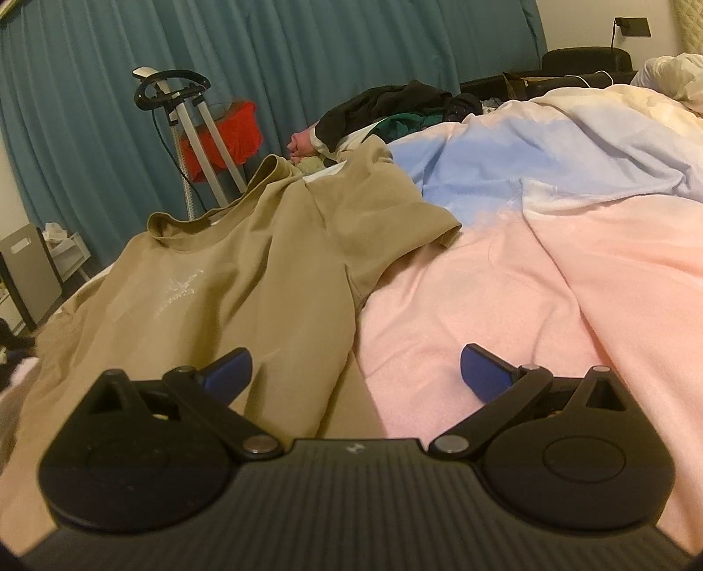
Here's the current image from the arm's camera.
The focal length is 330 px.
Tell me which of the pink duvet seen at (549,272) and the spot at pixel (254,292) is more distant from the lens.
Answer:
The spot at pixel (254,292).
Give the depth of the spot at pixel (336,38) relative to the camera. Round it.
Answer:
118 centimeters.
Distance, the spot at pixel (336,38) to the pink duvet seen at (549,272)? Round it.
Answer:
147 centimeters.
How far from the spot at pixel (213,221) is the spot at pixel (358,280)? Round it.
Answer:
32 centimeters.
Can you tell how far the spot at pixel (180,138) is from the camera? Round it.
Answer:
90 centimeters.
